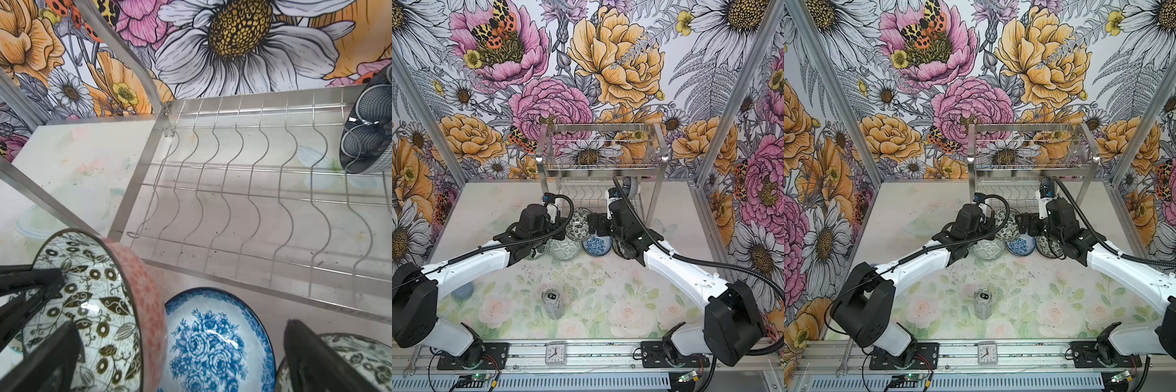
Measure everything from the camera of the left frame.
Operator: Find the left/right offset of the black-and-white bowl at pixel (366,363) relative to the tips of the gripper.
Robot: right by 16.0 centimeters
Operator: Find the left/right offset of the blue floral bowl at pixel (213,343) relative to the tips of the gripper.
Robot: right by 3.7 centimeters
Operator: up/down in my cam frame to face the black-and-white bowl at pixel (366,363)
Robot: down
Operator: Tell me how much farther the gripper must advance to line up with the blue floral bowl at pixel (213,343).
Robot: 9.0 centimeters
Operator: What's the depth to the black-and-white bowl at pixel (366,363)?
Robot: 18.7 centimeters
